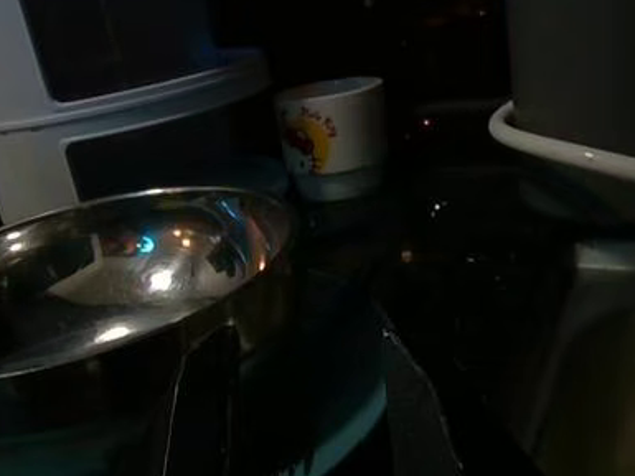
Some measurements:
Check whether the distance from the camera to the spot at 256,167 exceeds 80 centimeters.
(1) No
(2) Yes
(1)
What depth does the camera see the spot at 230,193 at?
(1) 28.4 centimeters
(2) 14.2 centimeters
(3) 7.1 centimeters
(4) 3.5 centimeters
(1)
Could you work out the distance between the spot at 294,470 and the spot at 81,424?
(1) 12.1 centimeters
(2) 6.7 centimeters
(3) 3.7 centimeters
(2)
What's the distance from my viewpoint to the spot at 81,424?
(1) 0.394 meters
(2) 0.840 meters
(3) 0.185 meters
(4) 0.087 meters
(3)
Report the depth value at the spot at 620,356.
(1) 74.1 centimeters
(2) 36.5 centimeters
(2)
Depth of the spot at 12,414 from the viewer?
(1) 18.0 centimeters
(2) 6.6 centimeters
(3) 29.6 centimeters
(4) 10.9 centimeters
(1)
